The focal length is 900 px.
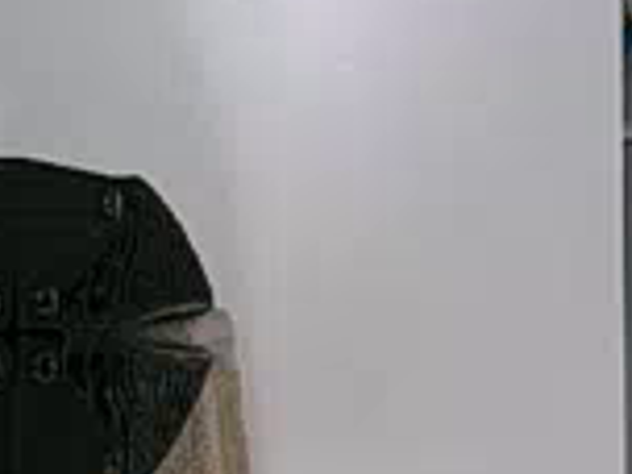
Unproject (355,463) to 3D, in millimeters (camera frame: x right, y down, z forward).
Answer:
(14, 79, 314)

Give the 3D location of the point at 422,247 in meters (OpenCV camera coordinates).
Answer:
(0.039, 0.004, 0.329)

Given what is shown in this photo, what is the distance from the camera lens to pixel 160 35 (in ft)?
0.922

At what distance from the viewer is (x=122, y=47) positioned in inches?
10.84

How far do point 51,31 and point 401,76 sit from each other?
0.115m

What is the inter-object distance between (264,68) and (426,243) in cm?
8.4

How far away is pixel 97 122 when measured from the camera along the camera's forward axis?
27.1 centimetres

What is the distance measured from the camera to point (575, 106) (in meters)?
0.369

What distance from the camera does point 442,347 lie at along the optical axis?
1.095 feet

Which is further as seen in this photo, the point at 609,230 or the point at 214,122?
the point at 609,230

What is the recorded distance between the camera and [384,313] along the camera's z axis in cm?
32.1

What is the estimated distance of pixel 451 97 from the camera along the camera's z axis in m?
0.336

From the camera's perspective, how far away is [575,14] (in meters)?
0.369

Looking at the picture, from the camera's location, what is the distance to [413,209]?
32.7 cm

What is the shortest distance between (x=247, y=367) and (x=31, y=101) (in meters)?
0.097

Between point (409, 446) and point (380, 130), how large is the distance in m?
0.114

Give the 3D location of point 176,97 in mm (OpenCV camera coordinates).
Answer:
(-38, -40, 283)

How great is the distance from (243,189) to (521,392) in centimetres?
14.3

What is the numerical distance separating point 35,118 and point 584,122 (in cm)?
21.5
